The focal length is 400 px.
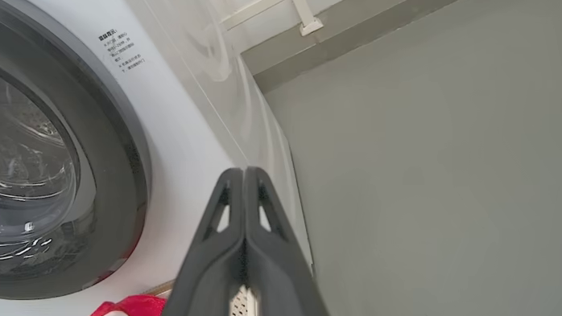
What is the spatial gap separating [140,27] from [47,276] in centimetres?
40.2

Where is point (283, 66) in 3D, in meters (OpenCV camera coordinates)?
(0.003, -0.303, 1.308)

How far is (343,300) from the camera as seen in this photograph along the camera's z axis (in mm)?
648

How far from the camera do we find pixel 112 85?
0.418 m

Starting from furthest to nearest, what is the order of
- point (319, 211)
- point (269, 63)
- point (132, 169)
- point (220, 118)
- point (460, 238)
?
point (269, 63) > point (319, 211) > point (460, 238) > point (220, 118) > point (132, 169)

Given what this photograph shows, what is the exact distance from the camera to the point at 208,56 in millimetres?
603

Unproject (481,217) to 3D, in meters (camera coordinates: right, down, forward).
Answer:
(0.309, 0.093, 0.660)

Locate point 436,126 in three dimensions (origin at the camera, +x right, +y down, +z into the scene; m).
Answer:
(0.319, -0.066, 0.867)

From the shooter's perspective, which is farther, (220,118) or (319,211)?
(319,211)

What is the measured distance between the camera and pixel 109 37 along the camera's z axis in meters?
0.402

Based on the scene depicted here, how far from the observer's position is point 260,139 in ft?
2.377

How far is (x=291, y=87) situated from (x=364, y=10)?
337 mm

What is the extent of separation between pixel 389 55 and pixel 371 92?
0.615 ft

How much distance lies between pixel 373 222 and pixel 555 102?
0.399 metres

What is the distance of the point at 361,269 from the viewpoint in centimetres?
67.7

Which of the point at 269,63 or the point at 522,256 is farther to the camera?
the point at 269,63

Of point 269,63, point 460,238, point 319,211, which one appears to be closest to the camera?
point 460,238

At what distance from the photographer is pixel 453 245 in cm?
64.3

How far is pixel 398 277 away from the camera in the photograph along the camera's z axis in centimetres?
64.1

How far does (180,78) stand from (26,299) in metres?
0.451

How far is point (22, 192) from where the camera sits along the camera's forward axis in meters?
0.559

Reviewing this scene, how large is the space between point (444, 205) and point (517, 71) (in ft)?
1.258
